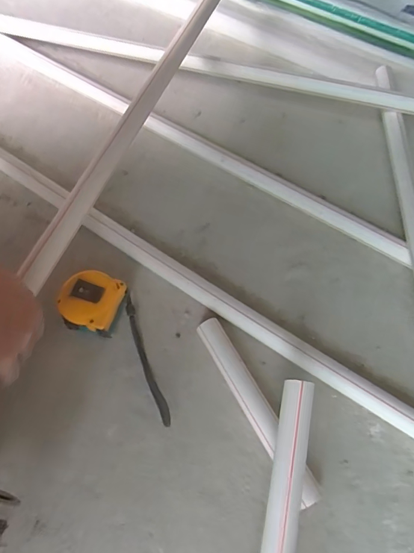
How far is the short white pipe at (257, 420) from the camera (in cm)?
39.7
